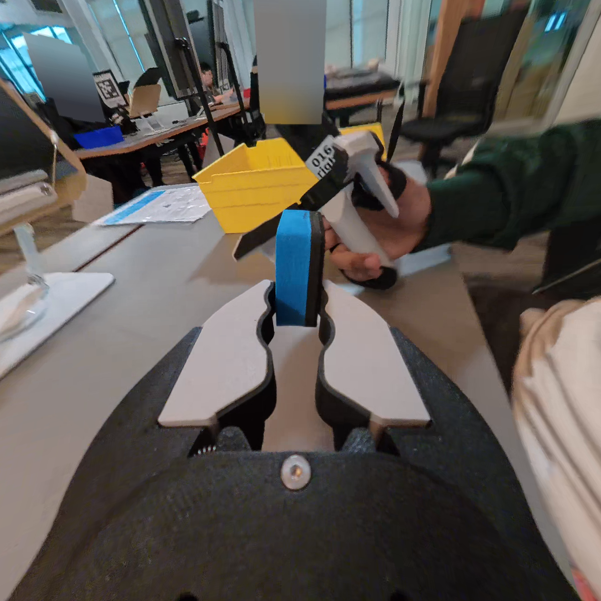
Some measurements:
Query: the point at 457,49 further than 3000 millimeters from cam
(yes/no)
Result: no
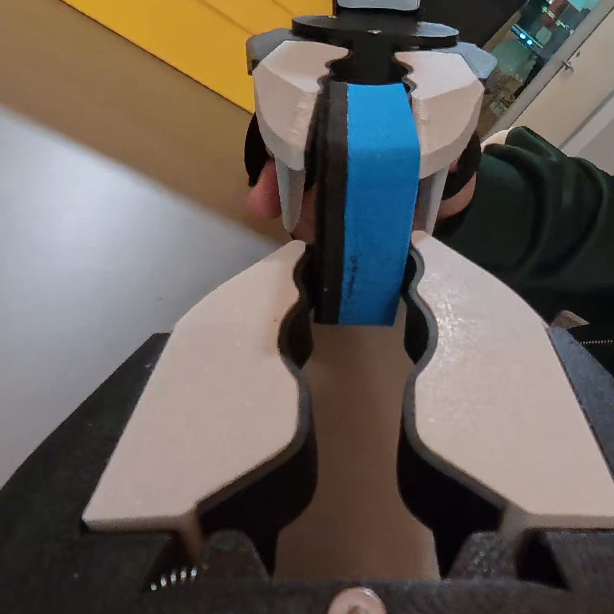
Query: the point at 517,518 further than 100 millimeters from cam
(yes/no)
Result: no
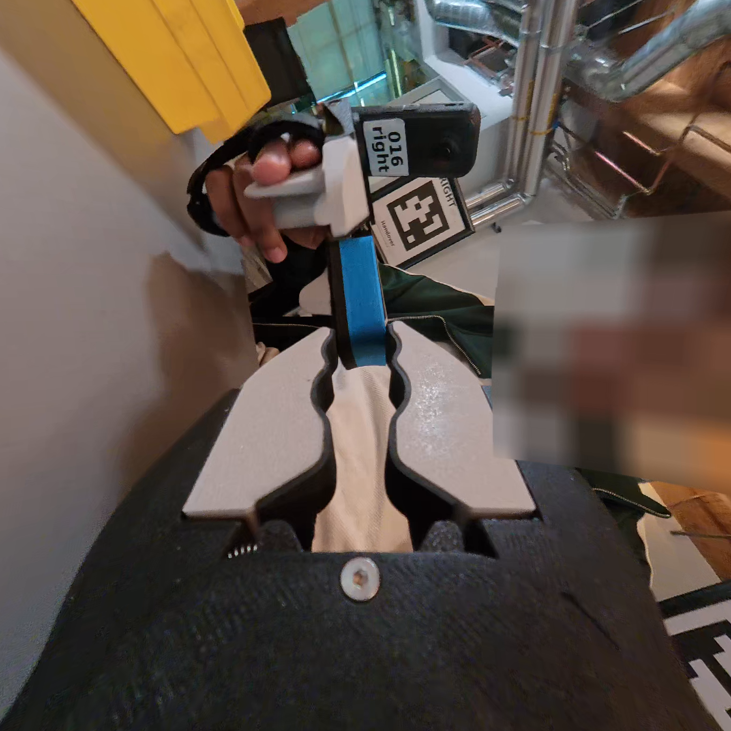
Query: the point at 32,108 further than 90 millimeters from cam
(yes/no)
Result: yes
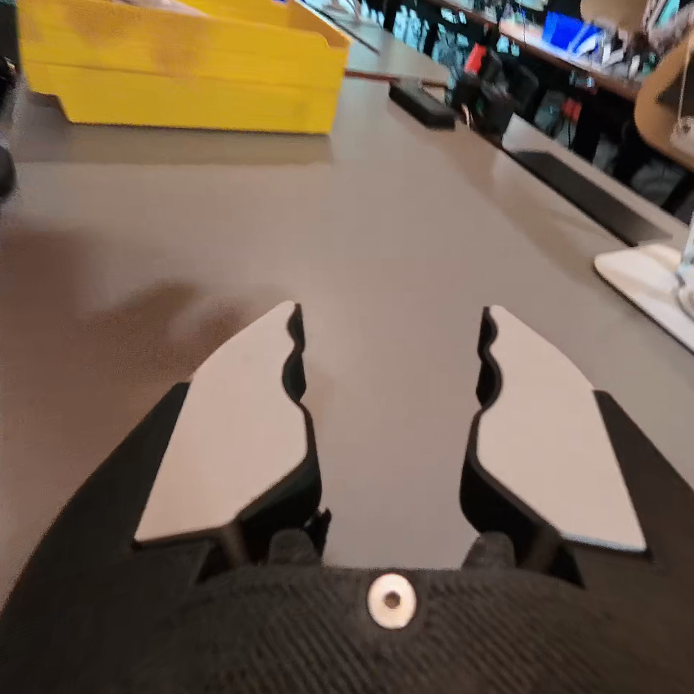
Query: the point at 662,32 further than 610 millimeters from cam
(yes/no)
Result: yes
